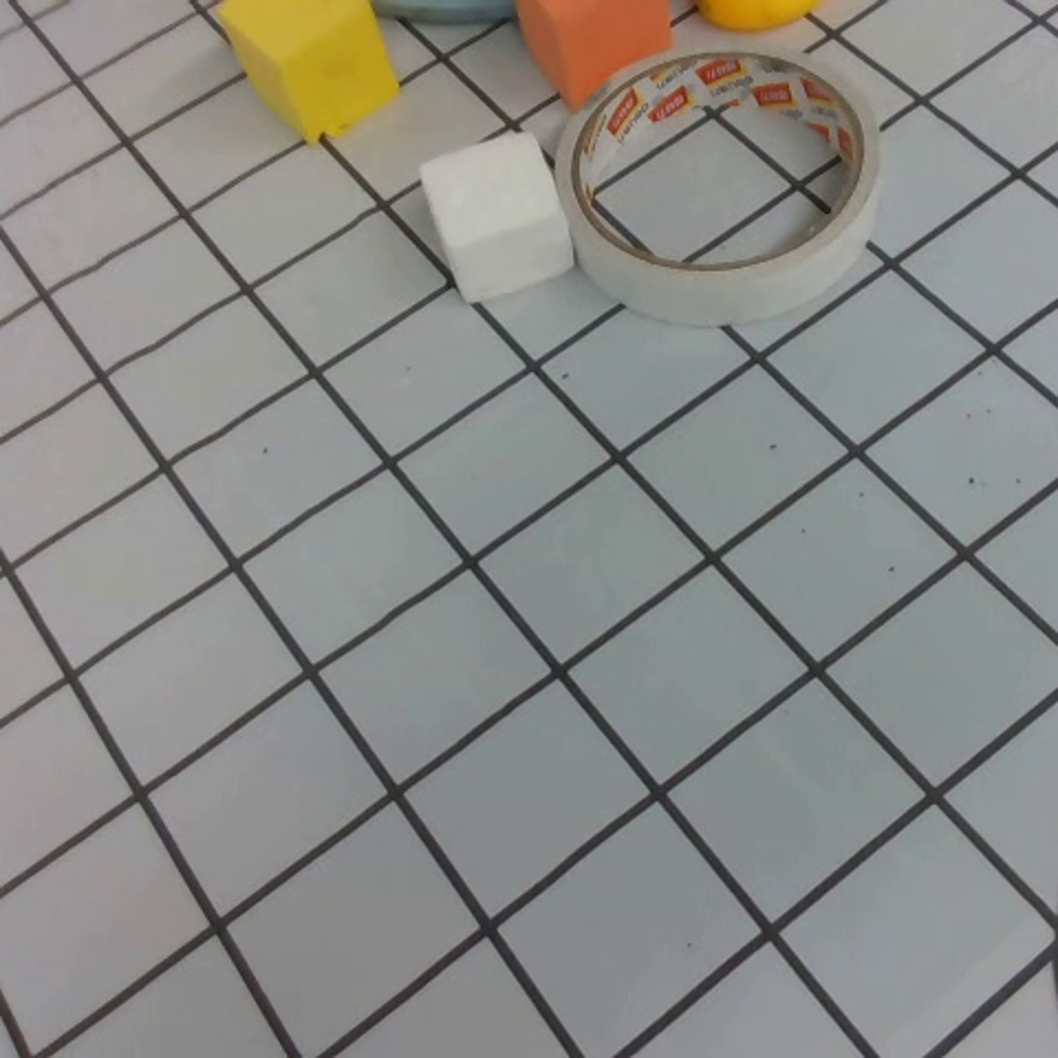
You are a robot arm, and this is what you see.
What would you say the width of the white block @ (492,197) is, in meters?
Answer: 0.034
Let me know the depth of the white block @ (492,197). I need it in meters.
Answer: 0.368
